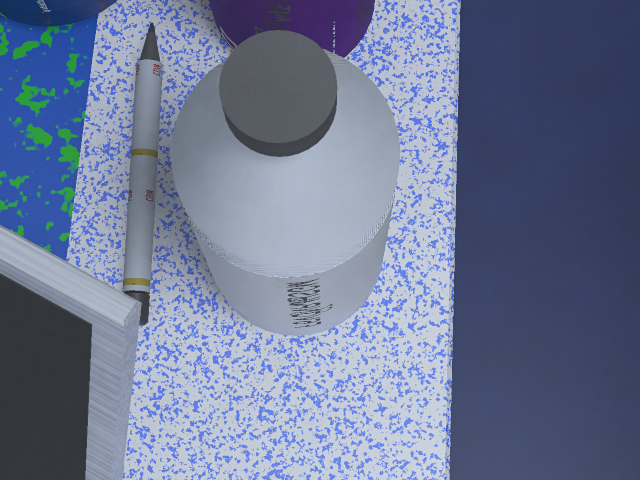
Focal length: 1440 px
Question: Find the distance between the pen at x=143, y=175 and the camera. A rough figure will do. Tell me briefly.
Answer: That's 56 centimetres.

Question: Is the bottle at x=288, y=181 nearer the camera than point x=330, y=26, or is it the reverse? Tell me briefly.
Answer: The nearer one is the bottle at x=288, y=181.

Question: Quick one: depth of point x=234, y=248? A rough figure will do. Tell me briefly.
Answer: The depth is 42 centimetres.

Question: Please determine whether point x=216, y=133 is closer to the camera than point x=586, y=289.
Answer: yes

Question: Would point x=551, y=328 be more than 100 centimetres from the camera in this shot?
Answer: yes

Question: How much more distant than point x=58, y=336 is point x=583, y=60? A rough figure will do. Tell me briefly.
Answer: Roughly 106 centimetres farther from the camera.

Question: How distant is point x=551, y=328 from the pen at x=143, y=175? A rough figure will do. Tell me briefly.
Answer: They're about 88 centimetres apart.

